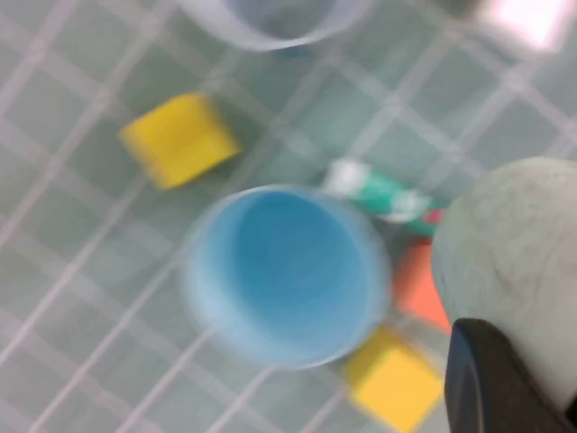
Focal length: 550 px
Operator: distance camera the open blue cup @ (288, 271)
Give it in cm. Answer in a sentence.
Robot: The open blue cup @ (288, 271) sits about 29.7 cm away.
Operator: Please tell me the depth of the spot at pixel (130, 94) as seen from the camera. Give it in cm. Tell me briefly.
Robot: 29.4 cm, roughly.
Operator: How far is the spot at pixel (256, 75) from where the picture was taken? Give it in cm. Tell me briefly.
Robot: Around 29.1 cm.
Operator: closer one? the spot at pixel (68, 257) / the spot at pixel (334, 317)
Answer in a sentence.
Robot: The spot at pixel (334, 317) is closer.
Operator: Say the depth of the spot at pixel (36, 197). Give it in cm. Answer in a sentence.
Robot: That's 30.4 cm.
